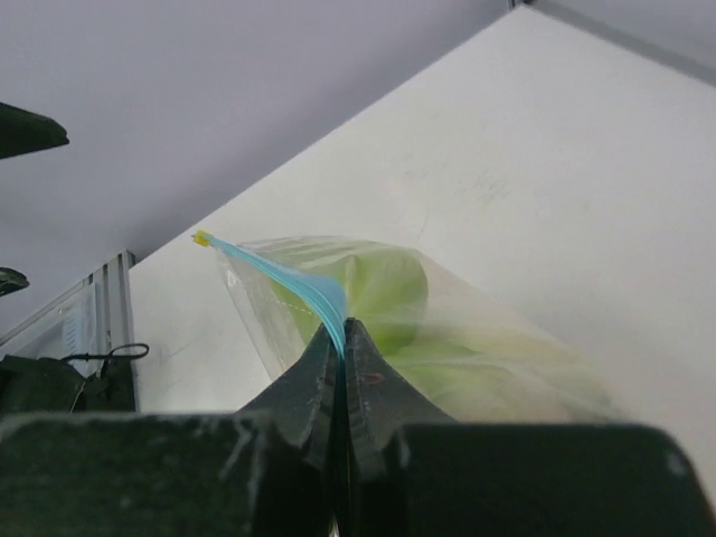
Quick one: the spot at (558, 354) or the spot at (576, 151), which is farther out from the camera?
The spot at (576, 151).
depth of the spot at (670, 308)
Approximately 383 millimetres.
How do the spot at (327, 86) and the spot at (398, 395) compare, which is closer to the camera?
The spot at (398, 395).
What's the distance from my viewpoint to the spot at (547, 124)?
Approximately 545 millimetres.
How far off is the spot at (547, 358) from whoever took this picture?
Approximately 392 millimetres.
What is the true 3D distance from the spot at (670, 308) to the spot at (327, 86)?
Approximately 532 millimetres.
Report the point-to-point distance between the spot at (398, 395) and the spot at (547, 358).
Approximately 342 millimetres.
